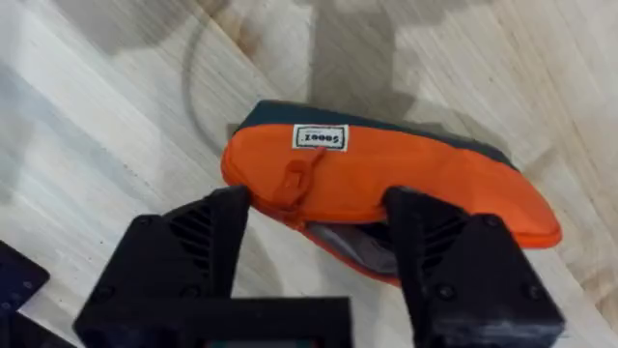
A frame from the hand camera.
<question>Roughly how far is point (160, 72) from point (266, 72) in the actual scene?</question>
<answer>3.0 in</answer>
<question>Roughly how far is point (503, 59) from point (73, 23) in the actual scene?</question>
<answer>12.0 in</answer>
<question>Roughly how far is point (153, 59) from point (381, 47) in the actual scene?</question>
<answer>6.5 in</answer>
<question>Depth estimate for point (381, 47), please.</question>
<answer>9.9 in</answer>
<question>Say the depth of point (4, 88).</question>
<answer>10.5 in</answer>
